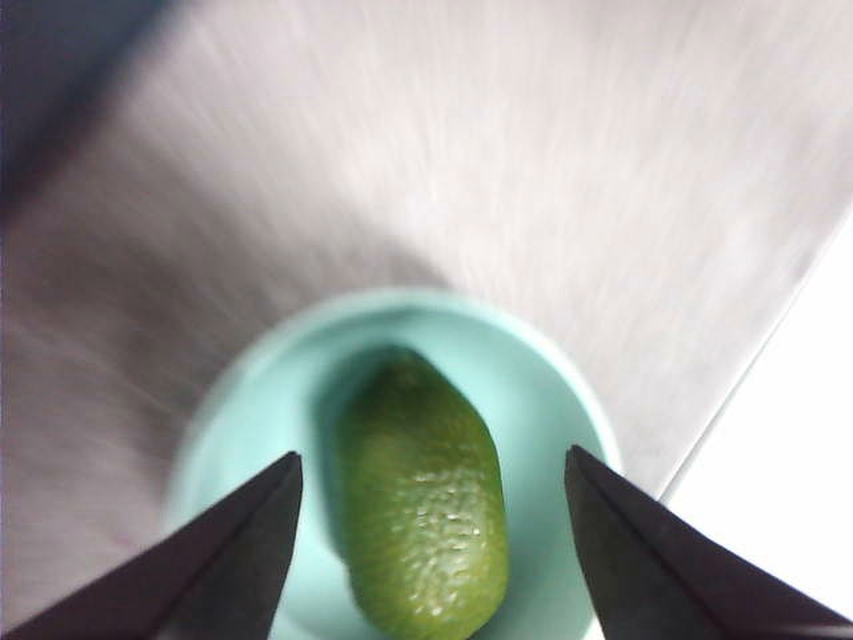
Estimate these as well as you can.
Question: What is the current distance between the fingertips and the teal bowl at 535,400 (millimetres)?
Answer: 75 millimeters.

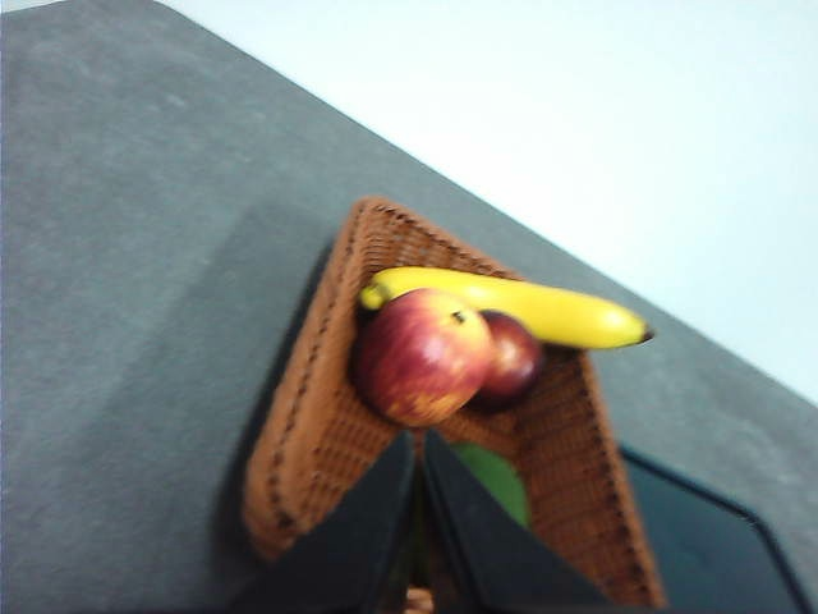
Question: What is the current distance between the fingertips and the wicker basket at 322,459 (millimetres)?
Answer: 172 millimeters.

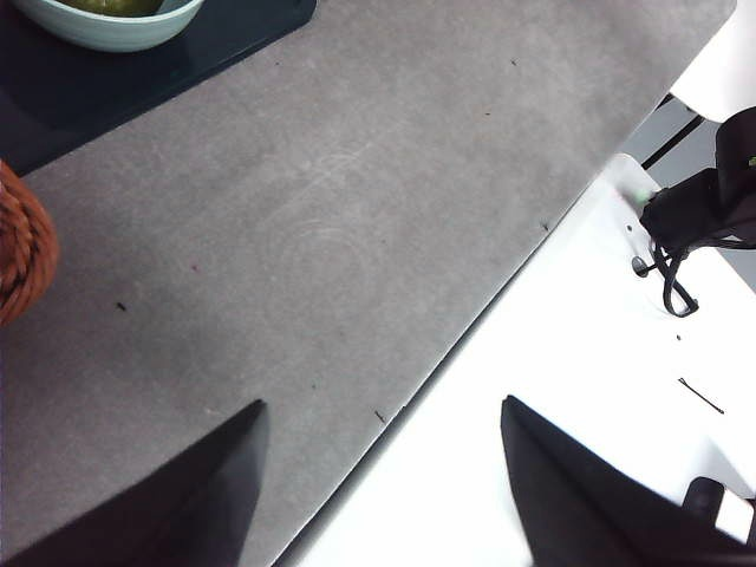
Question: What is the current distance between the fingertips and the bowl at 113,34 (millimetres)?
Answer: 282 millimeters.

